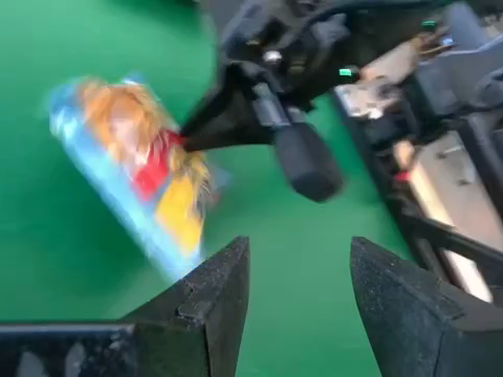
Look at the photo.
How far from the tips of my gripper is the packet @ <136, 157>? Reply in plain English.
The packet @ <136, 157> lies roughly 0.144 m from the fingertips.

